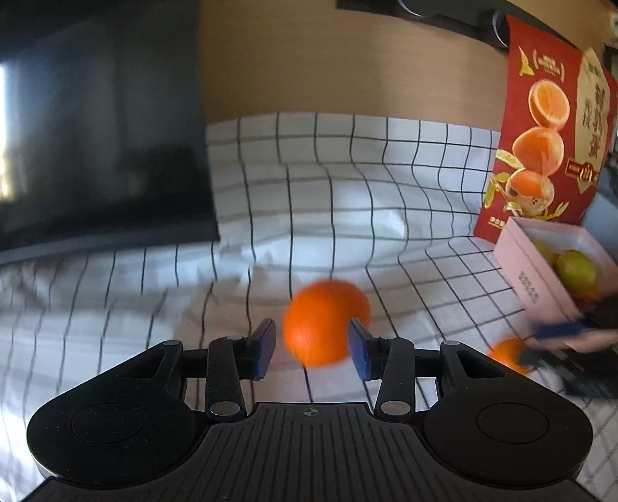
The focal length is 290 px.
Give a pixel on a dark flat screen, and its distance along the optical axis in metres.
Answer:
[100,127], 0.167 metres

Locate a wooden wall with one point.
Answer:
[347,61]

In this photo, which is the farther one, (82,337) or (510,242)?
(510,242)

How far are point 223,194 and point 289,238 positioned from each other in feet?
0.293

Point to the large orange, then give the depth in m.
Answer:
(326, 323), 0.209 m

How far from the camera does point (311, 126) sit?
12.95 inches

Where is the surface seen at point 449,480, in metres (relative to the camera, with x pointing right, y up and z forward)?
(0.026, -0.041, 0.036)

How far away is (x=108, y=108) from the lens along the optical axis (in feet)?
0.527

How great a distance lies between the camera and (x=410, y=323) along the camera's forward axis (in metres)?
0.278

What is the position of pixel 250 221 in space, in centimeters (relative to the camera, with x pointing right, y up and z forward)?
(-6.7, 3.7, 32.1)

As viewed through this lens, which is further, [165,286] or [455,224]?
[455,224]

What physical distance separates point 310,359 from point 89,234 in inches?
8.87

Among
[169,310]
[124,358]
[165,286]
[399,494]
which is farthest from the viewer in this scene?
[165,286]

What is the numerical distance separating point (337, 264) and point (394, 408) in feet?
0.874

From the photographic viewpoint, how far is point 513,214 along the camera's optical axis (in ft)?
1.150

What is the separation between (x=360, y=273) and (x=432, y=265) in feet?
0.329

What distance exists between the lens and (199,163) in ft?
0.654

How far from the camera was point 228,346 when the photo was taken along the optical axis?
92mm

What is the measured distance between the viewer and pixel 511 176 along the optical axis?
32.6 cm

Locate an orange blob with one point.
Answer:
[507,355]

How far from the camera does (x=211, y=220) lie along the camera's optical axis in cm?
22.4
